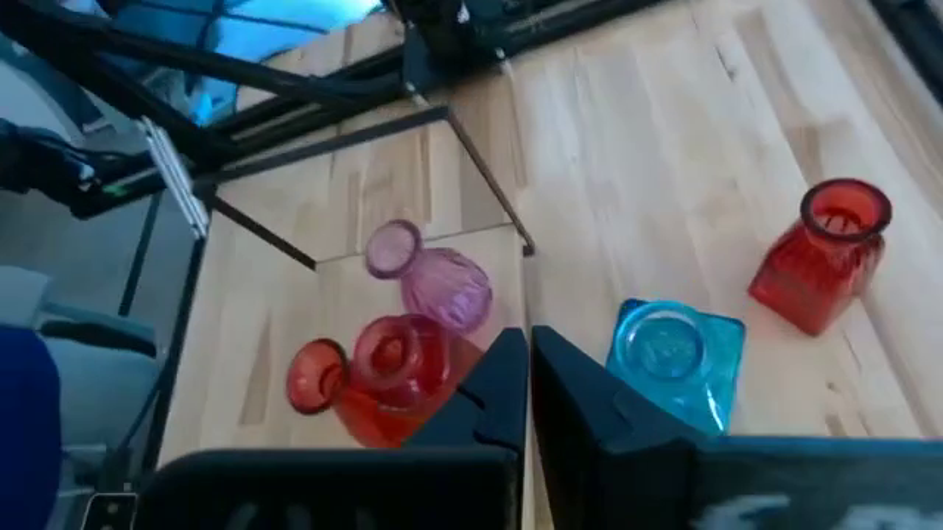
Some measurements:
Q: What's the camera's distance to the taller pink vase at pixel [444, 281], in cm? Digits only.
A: 30.2
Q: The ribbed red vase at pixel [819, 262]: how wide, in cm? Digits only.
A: 5.1
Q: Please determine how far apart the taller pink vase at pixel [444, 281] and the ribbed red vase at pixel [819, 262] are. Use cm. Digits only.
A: 21.4
